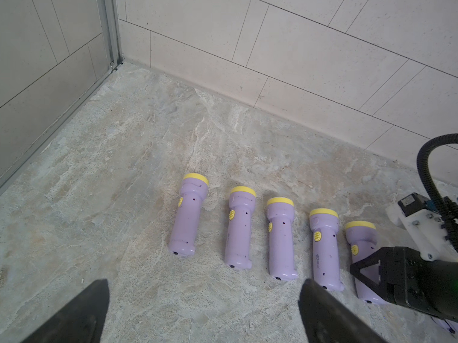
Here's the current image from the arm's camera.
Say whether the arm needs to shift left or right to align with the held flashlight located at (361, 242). Right.
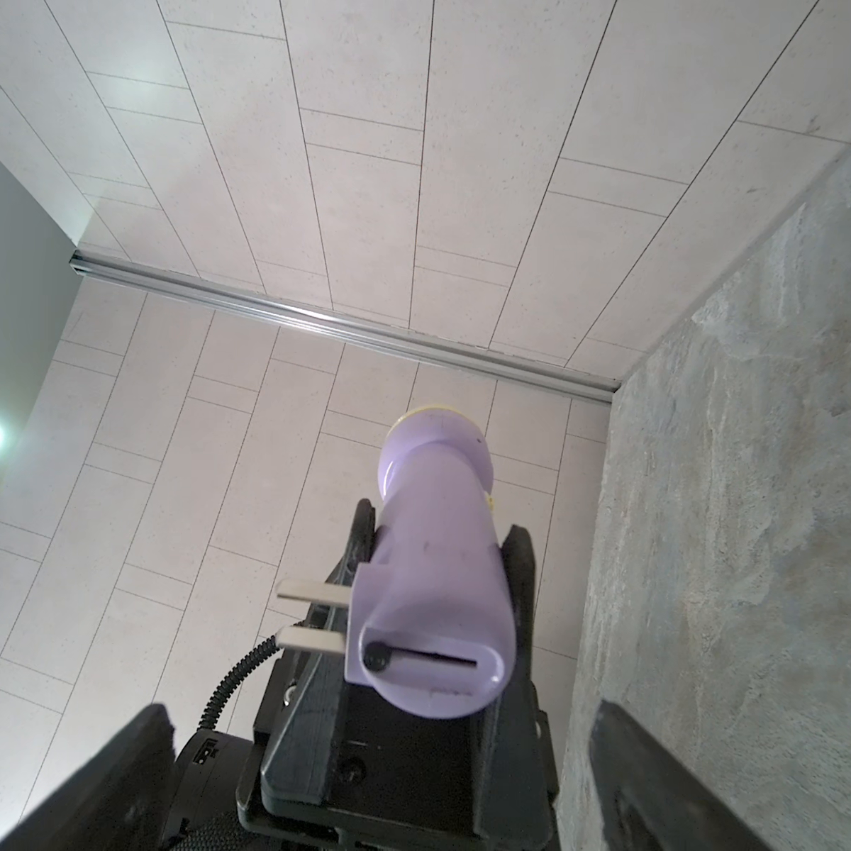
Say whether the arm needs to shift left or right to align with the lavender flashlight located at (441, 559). Right.
